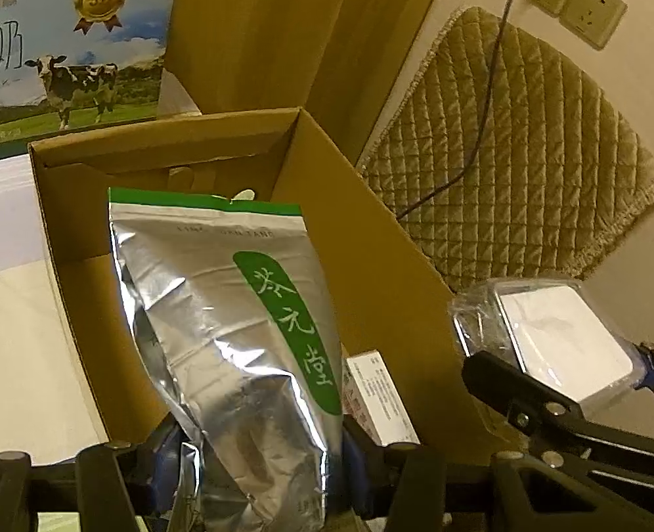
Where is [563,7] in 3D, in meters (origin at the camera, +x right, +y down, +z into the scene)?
(0.357, -0.382, 0.590)

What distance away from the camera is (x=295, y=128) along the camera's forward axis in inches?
15.02

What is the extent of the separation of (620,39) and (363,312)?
553mm

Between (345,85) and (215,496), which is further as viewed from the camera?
(345,85)

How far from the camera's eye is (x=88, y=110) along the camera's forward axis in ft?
1.398

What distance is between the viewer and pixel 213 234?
5.96 inches

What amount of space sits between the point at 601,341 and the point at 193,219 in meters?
0.173

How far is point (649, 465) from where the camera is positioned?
12.2cm

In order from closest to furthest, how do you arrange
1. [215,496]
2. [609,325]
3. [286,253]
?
[215,496]
[286,253]
[609,325]

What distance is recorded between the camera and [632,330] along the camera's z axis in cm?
64.0

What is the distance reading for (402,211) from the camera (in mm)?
847

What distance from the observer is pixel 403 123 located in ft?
2.640

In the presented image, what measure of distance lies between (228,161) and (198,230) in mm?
235

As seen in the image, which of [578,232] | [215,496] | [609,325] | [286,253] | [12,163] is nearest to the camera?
[215,496]

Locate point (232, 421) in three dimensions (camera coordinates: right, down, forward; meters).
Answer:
(-0.024, 0.040, 0.121)

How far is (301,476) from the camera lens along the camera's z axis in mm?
118

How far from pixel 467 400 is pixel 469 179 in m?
0.510

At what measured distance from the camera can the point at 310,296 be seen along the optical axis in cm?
15.3

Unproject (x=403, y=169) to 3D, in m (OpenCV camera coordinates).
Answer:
(0.133, -0.165, 0.827)

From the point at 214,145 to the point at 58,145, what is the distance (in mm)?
115

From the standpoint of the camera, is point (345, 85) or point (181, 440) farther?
point (345, 85)

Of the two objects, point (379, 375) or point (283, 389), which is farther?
point (379, 375)

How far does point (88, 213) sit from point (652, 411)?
0.797 metres
